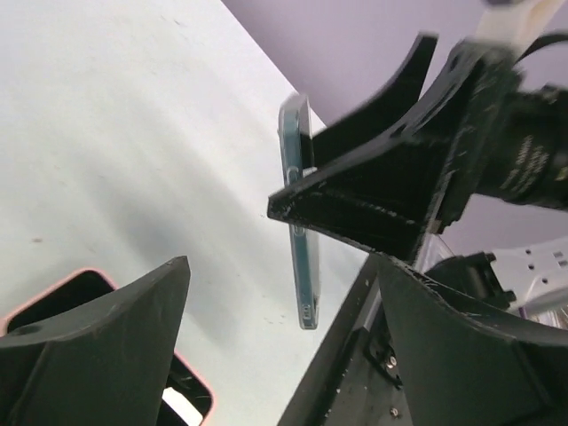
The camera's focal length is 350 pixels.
Taking 500 millimetres as the threshold, is the point at [38, 67] beyond it from the camera?
1. Yes 2. No
2

the depth at the point at [55, 296]?
1. 520 millimetres 2. 1093 millimetres 3. 118 millimetres 4. 247 millimetres
4

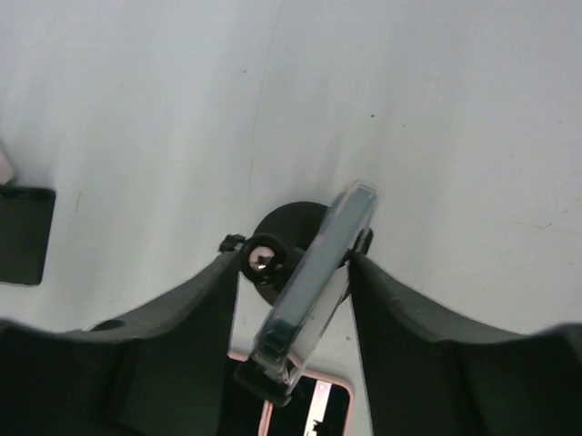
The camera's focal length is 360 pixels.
Taking 670 millimetres as the threshold, is the point at [363, 45] beyond it from the camera?
1. No 2. Yes
1

the depth at the point at [241, 151]?
1. 794 millimetres 2. 385 millimetres
2

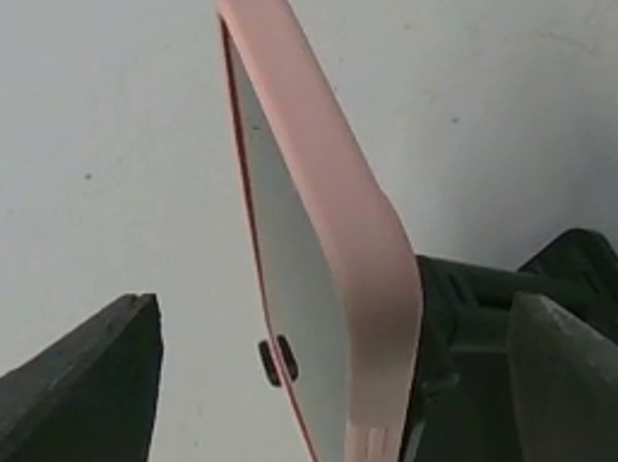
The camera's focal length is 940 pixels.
Taking 180 millimetres as the threshold, is the point at [472, 104] beyond it from the camera?
1. No 2. Yes
2

the depth at the point at [378, 75]?
1. 239 millimetres 2. 391 millimetres
2

